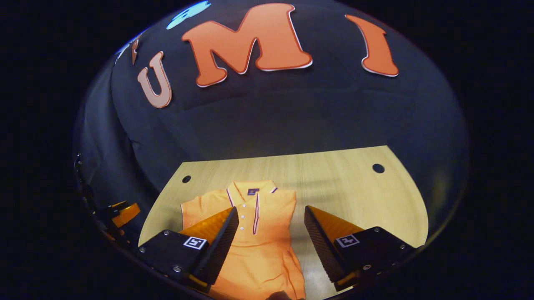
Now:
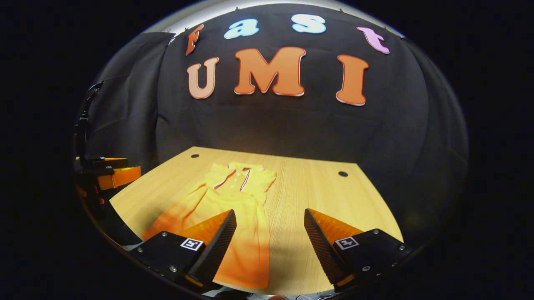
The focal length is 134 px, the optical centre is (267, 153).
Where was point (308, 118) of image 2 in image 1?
[325, 100]
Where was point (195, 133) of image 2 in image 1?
[179, 149]
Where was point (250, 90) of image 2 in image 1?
[220, 76]
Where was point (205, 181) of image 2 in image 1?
hidden
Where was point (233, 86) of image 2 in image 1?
[194, 78]
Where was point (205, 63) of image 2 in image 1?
[150, 64]
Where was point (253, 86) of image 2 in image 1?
[223, 69]
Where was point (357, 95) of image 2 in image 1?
[387, 63]
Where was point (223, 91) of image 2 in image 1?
[184, 89]
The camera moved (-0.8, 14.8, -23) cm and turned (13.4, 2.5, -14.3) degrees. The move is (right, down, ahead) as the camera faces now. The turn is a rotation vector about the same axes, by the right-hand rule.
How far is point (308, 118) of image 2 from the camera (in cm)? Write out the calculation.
Match in image 1: (325, 100)
Lens distortion: too large to triangulate
Estimated depth ≈ 63.4 cm
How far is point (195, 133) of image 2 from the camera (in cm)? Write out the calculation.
Match in image 1: (179, 149)
Lens distortion: too large to triangulate
Estimated depth ≈ 85.5 cm
